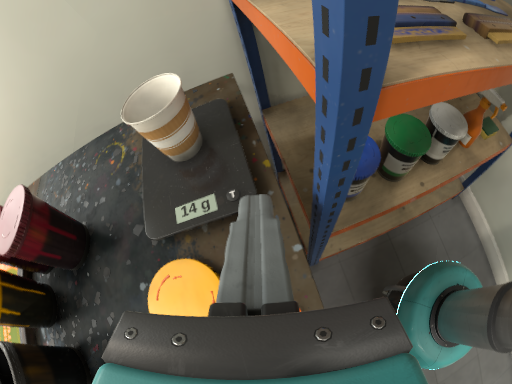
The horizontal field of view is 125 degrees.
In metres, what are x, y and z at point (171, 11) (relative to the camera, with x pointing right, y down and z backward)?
(-0.184, -0.394, -0.383)

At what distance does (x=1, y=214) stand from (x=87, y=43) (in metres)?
0.403

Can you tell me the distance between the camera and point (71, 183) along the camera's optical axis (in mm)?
418

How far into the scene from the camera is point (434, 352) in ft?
1.386

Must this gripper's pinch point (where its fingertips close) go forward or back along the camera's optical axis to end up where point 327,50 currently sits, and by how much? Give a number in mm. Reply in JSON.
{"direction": "back", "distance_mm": 41}

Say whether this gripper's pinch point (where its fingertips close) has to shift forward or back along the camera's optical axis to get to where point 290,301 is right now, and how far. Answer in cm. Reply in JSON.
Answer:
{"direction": "back", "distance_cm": 9.6}

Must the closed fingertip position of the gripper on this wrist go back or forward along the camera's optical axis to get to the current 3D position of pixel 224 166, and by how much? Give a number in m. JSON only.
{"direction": "forward", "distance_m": 0.156}

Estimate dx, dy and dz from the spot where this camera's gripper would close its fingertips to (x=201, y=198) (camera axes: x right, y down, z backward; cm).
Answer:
(-7.3, -0.1, -14.2)

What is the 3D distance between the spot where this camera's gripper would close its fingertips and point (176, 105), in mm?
171

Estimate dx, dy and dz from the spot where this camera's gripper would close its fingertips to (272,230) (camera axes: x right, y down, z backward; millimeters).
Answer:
(8, 10, 50)

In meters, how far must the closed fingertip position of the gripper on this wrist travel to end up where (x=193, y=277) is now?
0.161

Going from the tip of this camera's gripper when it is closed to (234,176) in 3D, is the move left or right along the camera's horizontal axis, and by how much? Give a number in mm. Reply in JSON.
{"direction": "left", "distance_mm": 29}

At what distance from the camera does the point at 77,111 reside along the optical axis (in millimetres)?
498

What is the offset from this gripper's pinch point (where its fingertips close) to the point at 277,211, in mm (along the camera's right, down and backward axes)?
(27, 15, -133)

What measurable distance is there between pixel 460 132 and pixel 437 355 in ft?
2.020

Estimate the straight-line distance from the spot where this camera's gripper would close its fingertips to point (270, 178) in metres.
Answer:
0.159

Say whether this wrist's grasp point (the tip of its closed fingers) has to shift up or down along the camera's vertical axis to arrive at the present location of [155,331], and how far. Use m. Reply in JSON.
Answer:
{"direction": "down", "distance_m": 0.029}

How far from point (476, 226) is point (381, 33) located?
134.6 cm

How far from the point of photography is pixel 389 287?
70.8cm

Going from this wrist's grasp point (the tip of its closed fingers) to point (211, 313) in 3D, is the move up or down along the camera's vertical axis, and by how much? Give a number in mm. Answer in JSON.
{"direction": "down", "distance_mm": 29}
